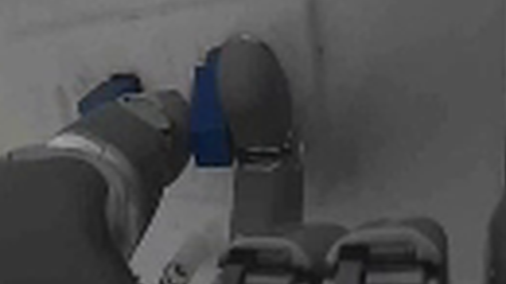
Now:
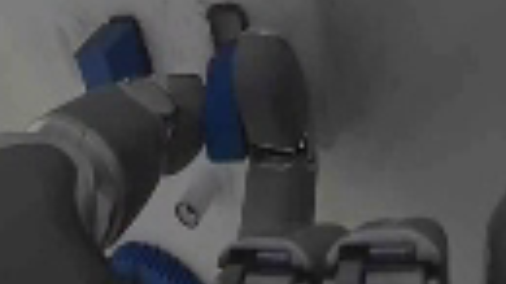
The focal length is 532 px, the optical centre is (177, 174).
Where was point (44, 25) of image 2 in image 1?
[43, 84]
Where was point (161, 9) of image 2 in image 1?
[163, 67]
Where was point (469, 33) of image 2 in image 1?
[450, 90]
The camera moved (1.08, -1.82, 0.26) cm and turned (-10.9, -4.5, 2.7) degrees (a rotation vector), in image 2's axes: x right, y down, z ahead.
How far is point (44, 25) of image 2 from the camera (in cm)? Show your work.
In image 1: (43, 84)
Lens distortion: too large to triangulate
Estimated depth ≈ 18.2 cm
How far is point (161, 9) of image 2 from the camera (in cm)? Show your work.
In image 1: (163, 67)
Lens distortion: too large to triangulate
Estimated depth ≈ 15.2 cm
